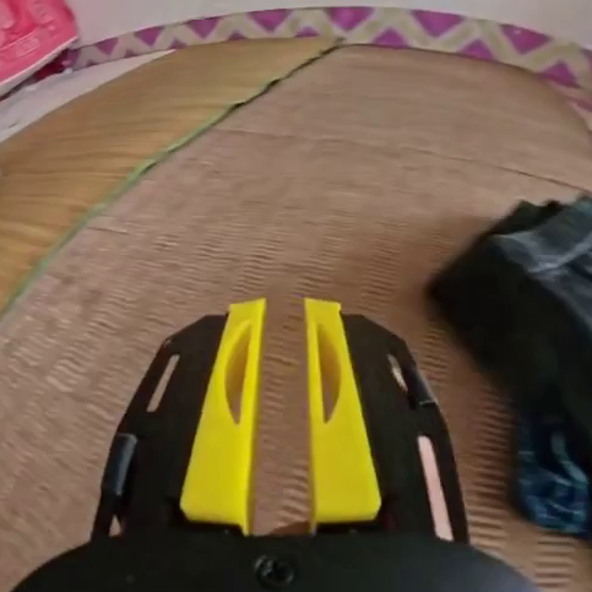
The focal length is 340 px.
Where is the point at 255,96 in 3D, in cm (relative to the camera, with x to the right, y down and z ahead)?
(-10.6, -53.6, 84.3)

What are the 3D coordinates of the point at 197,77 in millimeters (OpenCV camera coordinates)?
(-346, -781, 1076)

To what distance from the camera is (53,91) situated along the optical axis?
162.7 cm

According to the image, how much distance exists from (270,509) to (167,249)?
31.8 cm

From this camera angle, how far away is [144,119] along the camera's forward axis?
797 mm

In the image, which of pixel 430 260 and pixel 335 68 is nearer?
pixel 430 260

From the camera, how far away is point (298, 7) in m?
1.485

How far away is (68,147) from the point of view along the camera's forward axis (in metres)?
0.741

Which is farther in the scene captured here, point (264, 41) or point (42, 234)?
point (264, 41)

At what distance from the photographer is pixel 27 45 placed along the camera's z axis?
1693 mm

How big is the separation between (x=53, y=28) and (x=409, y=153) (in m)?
2.995

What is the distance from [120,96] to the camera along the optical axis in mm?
1068

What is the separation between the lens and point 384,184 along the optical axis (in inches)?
19.35

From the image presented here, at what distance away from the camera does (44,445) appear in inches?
9.36

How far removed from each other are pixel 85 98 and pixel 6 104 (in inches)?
56.28

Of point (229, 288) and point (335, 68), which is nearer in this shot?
point (229, 288)

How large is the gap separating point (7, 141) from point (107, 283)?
1215 millimetres

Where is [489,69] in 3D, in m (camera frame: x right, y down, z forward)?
(0.793, -0.926, 1.117)

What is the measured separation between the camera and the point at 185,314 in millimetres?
337

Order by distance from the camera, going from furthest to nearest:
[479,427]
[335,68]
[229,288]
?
1. [335,68]
2. [229,288]
3. [479,427]

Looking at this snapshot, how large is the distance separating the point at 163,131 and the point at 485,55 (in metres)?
1.552

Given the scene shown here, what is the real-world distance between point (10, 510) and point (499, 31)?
210.4 centimetres

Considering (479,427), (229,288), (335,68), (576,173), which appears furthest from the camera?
(335,68)
